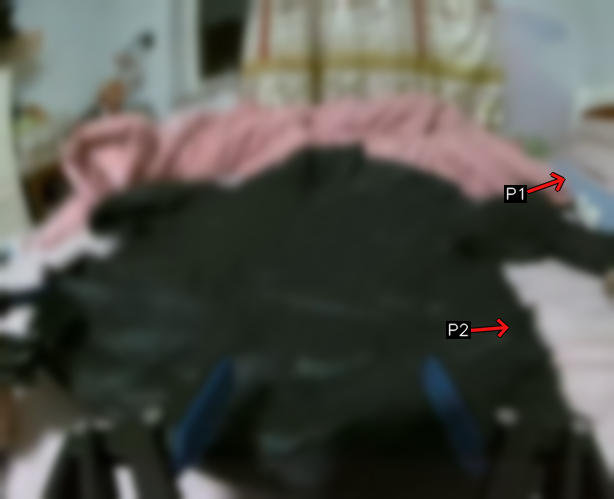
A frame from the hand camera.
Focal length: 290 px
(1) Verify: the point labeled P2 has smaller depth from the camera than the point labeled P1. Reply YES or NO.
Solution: YES.
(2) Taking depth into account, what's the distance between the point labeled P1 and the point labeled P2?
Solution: 0.528 m.
